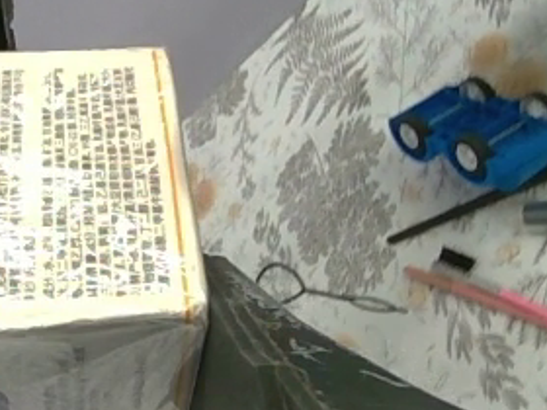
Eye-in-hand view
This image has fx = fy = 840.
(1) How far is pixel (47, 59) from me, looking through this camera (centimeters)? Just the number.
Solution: 14.3
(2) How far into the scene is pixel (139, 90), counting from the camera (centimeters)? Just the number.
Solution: 14.1
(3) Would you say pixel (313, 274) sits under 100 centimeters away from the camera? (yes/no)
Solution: yes
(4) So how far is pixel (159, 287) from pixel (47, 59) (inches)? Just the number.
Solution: 2.0
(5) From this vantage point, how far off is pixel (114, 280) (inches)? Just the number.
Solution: 4.6
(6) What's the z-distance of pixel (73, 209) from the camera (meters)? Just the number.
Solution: 0.123
